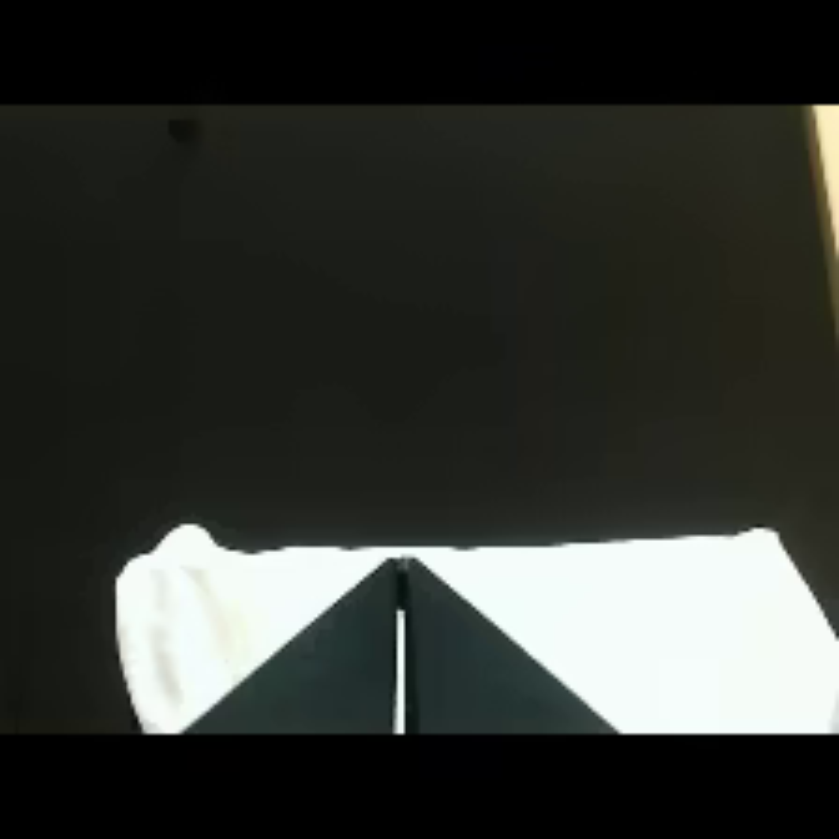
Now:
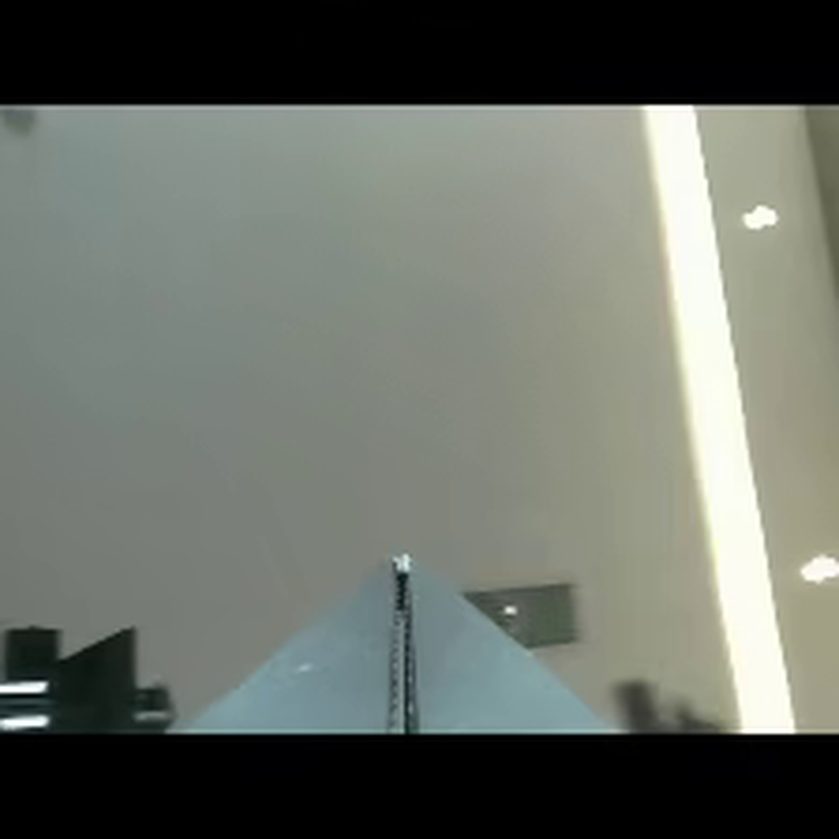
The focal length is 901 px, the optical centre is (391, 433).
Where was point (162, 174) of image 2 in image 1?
[362, 172]
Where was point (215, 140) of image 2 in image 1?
[413, 137]
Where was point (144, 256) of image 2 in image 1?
[343, 253]
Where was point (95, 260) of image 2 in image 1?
[298, 257]
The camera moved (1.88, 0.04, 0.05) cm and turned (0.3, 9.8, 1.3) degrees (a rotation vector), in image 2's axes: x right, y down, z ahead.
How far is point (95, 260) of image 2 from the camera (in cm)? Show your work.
In image 1: (298, 257)
Lens distortion: small
Corrected for the turn = (298, 257) rotated by (-0.3, -9.8, -1.3) degrees = (134, 260)
Parallax in x = 134 - 95 = 39 px
Pixels from centre = 134 - 391 = -257 px
Depth = (focal length × move right - pixels from centre × move ahead) / parallax = (901 × 1.88 - (-257) × 0.05) / 39 = (1693.88 - (-12.85)) / 39 = 1706.73 / 39 = 43.8 cm
